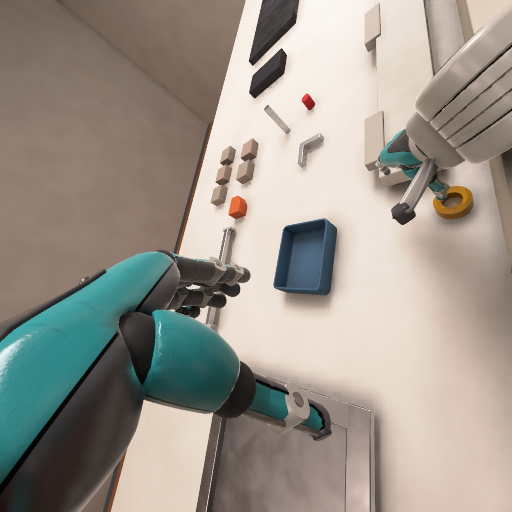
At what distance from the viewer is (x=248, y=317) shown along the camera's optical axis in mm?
520

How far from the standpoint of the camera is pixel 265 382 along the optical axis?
71 mm

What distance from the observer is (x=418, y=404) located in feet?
0.908

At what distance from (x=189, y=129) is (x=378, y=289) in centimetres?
404.4

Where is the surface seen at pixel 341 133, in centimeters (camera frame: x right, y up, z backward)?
(18.3, 26.2, -50.4)

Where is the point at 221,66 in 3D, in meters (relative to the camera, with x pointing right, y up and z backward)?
(-0.441, 2.423, -3.011)

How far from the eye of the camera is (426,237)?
32.7cm

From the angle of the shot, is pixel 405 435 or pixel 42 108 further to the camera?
pixel 42 108

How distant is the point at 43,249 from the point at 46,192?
1.883 feet

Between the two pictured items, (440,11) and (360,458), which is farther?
(440,11)

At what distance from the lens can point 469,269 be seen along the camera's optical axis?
0.284 m

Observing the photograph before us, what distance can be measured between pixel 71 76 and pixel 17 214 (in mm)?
1679

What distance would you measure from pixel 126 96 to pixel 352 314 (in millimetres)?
3861

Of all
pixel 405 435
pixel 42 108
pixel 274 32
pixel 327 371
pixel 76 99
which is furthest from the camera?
pixel 76 99

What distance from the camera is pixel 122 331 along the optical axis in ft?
0.165

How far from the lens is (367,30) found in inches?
19.07

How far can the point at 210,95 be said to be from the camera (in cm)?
340.9

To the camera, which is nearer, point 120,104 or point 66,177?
point 66,177

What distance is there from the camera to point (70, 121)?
255.9 cm

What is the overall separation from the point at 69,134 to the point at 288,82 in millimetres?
2884

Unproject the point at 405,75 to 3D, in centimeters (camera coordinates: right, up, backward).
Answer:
(24.8, 29.9, -39.0)

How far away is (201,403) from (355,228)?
15.98 inches

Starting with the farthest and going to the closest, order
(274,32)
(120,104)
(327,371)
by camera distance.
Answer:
(120,104)
(274,32)
(327,371)
